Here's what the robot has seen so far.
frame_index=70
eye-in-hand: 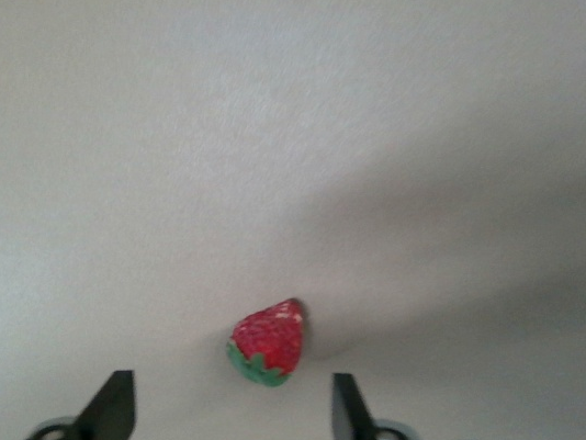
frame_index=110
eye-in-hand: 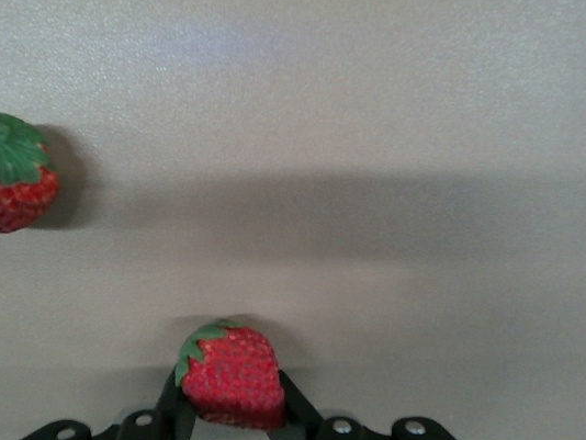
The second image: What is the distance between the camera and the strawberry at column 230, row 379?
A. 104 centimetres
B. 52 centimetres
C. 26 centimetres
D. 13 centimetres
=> D
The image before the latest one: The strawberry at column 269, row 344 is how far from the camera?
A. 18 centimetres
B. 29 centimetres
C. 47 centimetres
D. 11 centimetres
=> A
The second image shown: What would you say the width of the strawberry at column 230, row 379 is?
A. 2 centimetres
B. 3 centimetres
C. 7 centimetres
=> B
